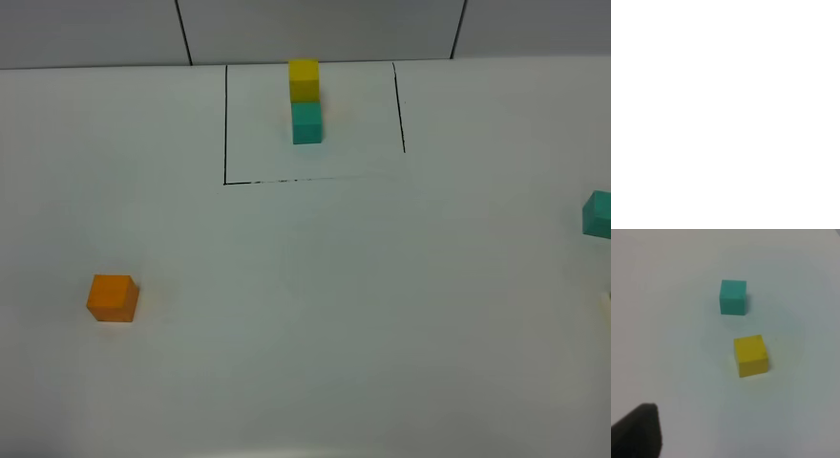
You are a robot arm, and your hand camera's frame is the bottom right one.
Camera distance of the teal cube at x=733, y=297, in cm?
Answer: 47 centimetres
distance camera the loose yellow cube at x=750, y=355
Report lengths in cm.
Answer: 40 centimetres
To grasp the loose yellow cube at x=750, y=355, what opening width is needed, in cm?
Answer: 4 centimetres
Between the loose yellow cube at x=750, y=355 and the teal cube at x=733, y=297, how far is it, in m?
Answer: 0.12 metres
